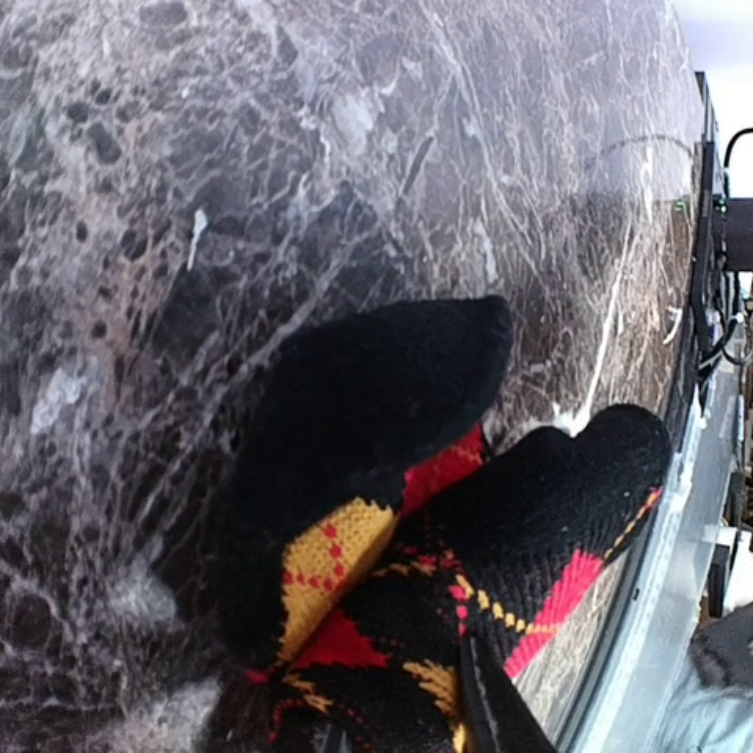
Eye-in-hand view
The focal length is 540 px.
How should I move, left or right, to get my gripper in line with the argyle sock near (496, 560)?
Right
